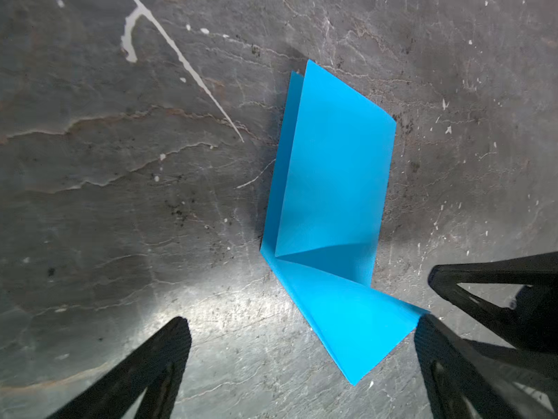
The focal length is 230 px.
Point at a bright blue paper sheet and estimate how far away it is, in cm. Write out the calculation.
Position in the image: (337, 131)
Opposite edges: (307, 62), (359, 380)
Size in the image = √((359 - 307)² + (380 - 62)²) = 322 px
Physical size ≈ 19.2 cm
Distance from the camera = focal length × physical size / size in the image = 230 × 19.2 / 322 = 13.7 cm
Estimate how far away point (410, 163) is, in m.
0.21
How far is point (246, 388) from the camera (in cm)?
14.2
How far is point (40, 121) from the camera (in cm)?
8.7
